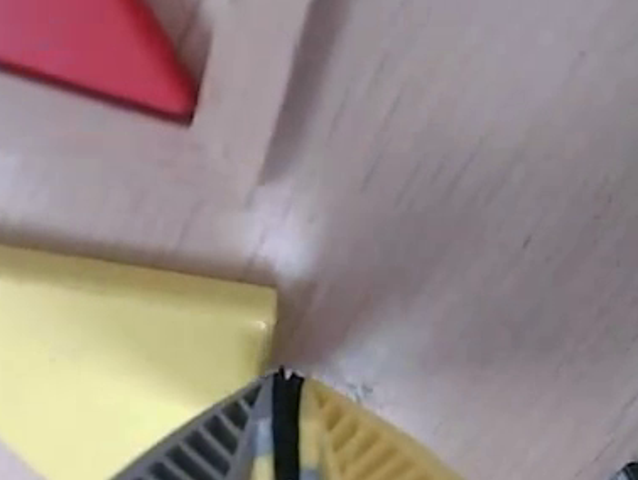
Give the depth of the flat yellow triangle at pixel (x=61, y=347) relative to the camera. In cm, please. approximately 12.1 centimetres
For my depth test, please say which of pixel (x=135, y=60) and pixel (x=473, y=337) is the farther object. pixel (x=473, y=337)
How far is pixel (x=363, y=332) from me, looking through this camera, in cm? approximately 12.6 centimetres
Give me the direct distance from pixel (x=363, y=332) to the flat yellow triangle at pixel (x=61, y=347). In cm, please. approximately 4.8 centimetres
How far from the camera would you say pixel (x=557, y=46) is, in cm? approximately 10.7 centimetres
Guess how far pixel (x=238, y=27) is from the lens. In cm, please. approximately 10.2 centimetres
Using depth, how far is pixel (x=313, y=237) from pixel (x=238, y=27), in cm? approximately 3.3 centimetres
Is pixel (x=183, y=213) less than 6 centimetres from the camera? no
